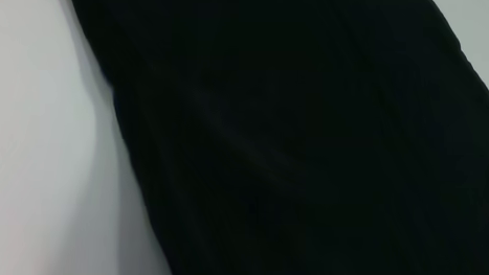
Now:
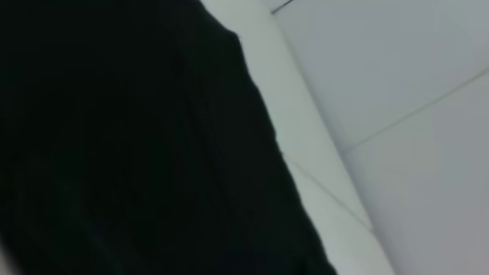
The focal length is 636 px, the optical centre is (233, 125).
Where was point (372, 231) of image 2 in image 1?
out of view
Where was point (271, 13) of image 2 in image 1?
out of view
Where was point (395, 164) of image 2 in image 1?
out of view
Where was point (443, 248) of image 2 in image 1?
out of view
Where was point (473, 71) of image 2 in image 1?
out of view
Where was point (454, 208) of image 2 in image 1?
out of view
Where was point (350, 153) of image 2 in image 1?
out of view
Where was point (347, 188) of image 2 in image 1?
out of view
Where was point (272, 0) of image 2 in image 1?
out of view
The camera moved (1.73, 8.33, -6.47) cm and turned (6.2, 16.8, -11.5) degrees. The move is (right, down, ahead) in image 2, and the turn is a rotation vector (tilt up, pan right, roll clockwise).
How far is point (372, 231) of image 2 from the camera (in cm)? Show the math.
In image 1: out of view, so can't triangulate
Estimated depth ≈ 109.0 cm
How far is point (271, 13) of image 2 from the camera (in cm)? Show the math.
In image 1: out of view, so can't triangulate
Estimated depth ≈ 141.9 cm
